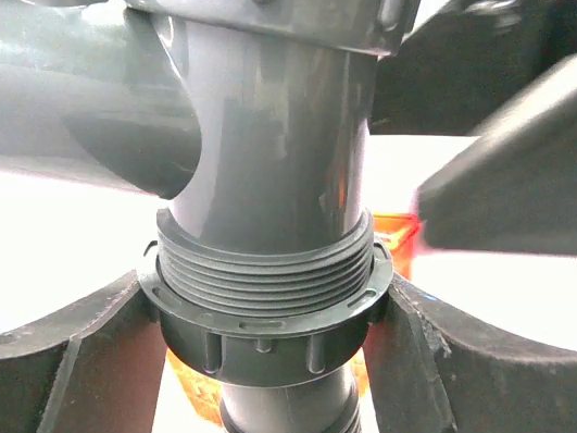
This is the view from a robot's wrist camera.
Query: Pixel (499,0) is less than 80 mm from camera, true? Write 1 for yes and 0 for no.
Result: 0
Query: Pixel (487,94) and pixel (535,126): which is further from the camera?
Result: pixel (487,94)
Query: Tell me how far it is between pixel (556,195) and pixel (284,295). (in millimetres) Leave out the unit.
Result: 49
Query: Give the 3D distance separating pixel (516,240) and pixel (487,94). (in millimetres) Leave out the unit.
Result: 104
Query: At what distance from the camera does pixel (551,215) appear, in millimetres? Leave out the unit.
Result: 74
